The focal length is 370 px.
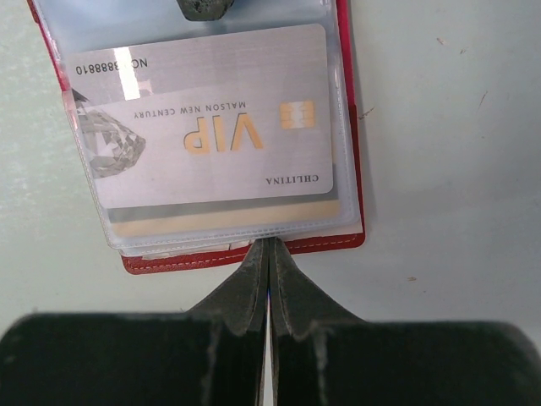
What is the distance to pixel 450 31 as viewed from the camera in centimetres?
12.1

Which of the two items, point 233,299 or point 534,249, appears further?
point 534,249

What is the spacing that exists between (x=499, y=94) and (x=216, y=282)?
13.4cm

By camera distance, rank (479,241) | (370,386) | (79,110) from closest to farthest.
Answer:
(370,386) < (79,110) < (479,241)

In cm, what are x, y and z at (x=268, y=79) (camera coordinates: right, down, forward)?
(-0.1, -4.0, 11.7)

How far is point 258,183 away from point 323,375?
10.0cm

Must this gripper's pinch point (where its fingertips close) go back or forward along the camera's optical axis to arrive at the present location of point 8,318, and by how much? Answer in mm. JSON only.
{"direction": "forward", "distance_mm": 29}

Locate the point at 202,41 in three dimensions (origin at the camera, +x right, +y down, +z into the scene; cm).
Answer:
(-2.1, -5.1, 11.5)

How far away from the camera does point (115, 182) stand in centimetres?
13.1

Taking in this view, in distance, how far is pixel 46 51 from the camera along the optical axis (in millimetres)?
130

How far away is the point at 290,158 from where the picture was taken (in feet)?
0.406

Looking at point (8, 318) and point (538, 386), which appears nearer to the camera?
point (538, 386)

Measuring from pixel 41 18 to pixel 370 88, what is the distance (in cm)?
11.3

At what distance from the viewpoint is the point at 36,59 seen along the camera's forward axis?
131mm

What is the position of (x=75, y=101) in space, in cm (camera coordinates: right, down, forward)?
(-6.6, -3.4, 12.3)

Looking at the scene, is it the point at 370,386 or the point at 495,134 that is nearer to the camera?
the point at 370,386

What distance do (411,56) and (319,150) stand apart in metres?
0.046

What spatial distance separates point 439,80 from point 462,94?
0.033 ft

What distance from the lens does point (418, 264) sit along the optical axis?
156mm

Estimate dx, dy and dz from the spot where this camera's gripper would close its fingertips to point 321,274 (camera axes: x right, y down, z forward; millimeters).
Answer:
(23, 14, 11)

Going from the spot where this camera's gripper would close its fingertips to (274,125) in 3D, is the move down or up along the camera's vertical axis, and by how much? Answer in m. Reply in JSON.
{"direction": "up", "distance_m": 0.043}

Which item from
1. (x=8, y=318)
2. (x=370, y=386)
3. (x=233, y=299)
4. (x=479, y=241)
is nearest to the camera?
(x=370, y=386)

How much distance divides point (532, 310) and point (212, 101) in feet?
0.547

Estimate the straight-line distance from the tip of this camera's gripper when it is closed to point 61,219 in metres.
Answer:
0.090

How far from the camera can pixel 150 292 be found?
168 mm

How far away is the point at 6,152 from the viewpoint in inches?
5.72

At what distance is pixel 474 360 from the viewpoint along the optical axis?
30 mm
